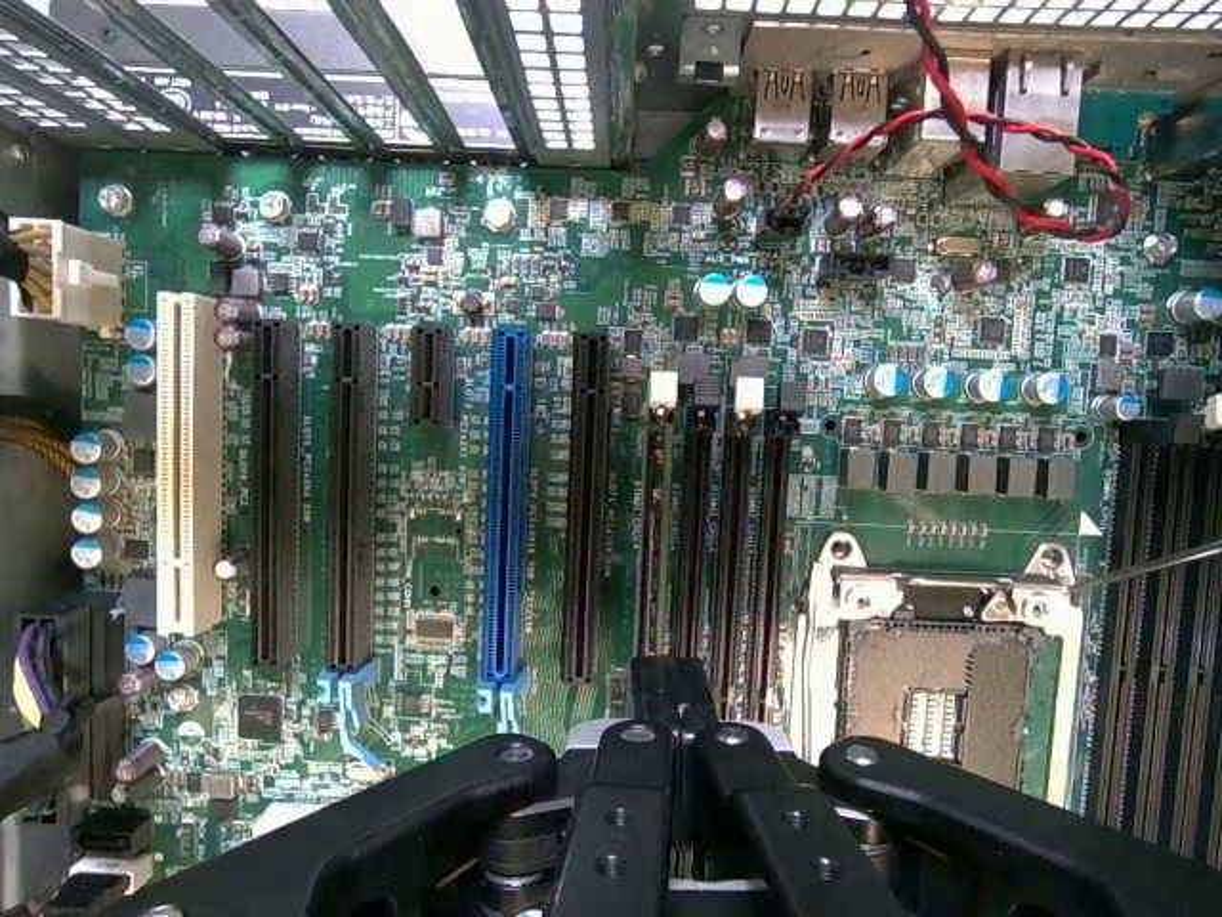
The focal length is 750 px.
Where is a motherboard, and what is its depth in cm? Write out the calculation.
Location: (482, 434)
Edge pixels: (123, 510), (1116, 441)
Size in the image = √((1116 - 123)² + (510 - 441)²) = 995 px
Physical size ≈ 26.5 cm
Depth = focal length · physical size / size in the image = 750 · 26.5 / 995 = 20.0 cm
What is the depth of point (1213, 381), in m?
0.194
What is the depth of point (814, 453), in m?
0.198
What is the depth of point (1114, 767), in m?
0.201
